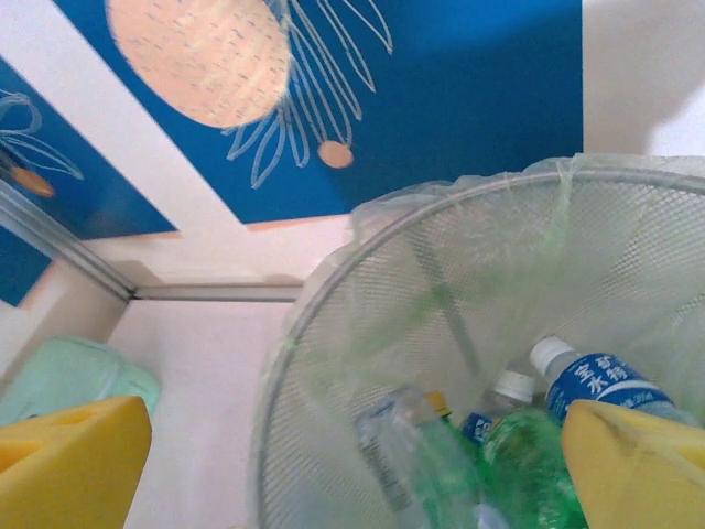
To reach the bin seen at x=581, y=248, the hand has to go right.
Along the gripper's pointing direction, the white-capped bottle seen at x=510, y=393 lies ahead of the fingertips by 20.1 cm.
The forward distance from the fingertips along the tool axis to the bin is 16.1 cm.
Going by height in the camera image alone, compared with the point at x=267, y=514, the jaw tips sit higher.
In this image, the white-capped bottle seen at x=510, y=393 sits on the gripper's right.
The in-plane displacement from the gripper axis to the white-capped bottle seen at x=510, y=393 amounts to 12.8 cm to the right and 18.2 cm down.
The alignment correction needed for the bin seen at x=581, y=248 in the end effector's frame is 13.2 cm to the right and 3.2 cm down.
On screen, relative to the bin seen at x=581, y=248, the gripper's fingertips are lower.
